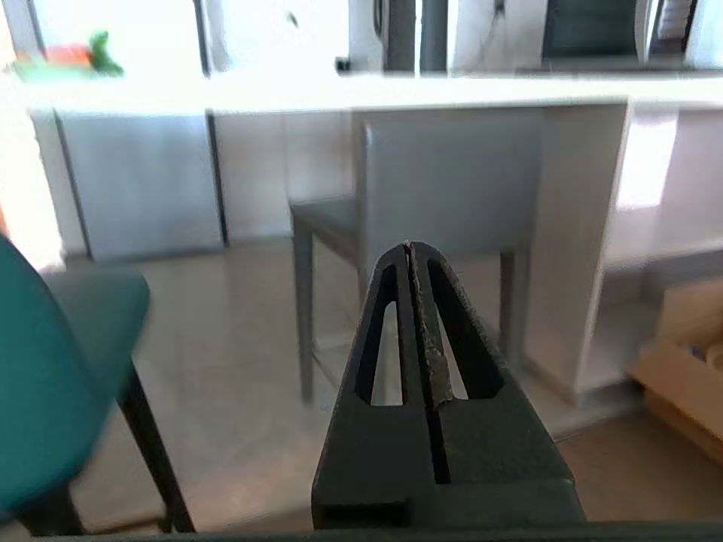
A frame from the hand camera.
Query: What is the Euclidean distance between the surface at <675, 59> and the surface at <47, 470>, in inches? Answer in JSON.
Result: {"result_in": 57.7}
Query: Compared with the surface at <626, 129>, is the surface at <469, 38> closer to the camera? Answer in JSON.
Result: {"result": false}
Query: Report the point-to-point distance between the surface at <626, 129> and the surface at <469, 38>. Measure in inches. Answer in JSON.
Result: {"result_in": 70.7}
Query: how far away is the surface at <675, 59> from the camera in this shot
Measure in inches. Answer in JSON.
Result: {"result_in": 45.9}
